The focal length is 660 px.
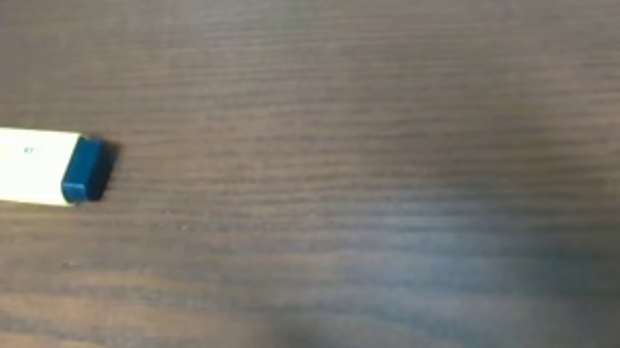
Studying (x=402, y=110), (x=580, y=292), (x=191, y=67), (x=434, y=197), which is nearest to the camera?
(x=580, y=292)

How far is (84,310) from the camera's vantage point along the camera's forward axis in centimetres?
20.4

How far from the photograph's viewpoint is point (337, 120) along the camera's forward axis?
0.770ft

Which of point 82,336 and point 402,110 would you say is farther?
point 402,110

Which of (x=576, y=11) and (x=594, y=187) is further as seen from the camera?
(x=576, y=11)

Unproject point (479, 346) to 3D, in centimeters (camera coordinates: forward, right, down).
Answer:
(18.5, 4.9, 5.0)

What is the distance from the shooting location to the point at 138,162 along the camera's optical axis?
23.3 centimetres

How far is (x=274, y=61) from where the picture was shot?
0.25 metres

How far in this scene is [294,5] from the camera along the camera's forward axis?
268mm

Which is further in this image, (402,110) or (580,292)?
(402,110)

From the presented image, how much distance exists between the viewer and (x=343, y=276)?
0.20 meters

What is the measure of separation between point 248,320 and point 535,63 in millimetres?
138

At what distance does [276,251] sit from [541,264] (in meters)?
0.08

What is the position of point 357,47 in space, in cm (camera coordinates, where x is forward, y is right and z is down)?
(25.2, 1.8, -4.8)

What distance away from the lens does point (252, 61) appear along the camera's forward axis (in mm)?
254

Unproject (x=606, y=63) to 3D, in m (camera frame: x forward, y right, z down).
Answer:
(0.236, 0.107, -0.040)

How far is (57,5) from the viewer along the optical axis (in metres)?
0.28

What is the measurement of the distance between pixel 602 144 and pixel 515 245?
0.163ft

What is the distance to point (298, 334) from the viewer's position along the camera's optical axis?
0.19m

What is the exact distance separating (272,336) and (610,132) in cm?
13.2

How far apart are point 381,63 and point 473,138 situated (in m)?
0.05

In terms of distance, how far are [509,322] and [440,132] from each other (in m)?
0.07

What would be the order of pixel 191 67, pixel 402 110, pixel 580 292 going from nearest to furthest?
1. pixel 580 292
2. pixel 402 110
3. pixel 191 67
